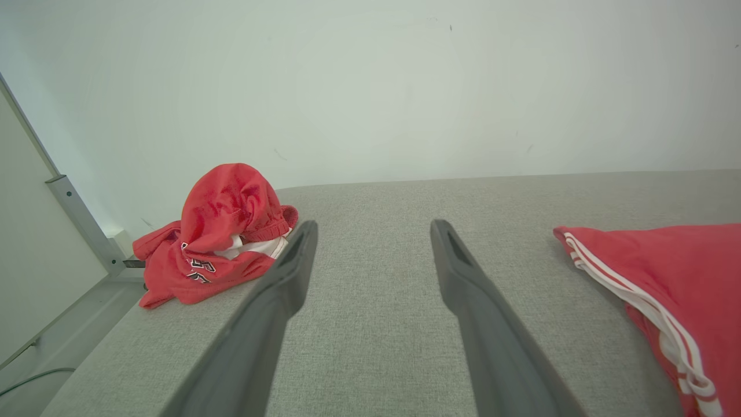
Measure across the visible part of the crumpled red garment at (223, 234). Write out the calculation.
True span ≈ 20.0 cm
Edge pixels: (146, 308), (273, 188)
Apparent span = sqrt((273 - 146)^2 + (308 - 188)^2) = 175 px
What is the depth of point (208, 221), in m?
0.304
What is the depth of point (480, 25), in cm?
53.0
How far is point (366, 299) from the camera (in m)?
0.276
